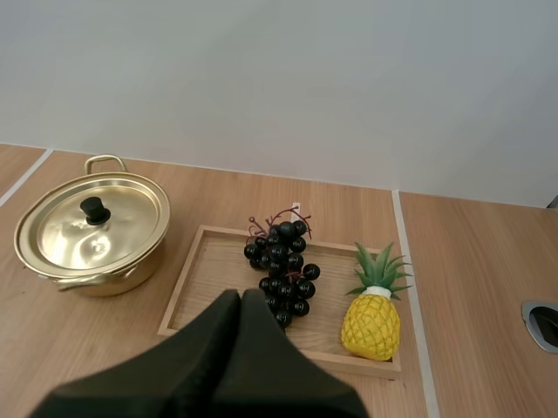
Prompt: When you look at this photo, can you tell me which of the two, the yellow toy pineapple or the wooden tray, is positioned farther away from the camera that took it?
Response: The wooden tray.

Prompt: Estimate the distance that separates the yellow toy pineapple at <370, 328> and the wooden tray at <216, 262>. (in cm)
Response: 24.3 centimeters.

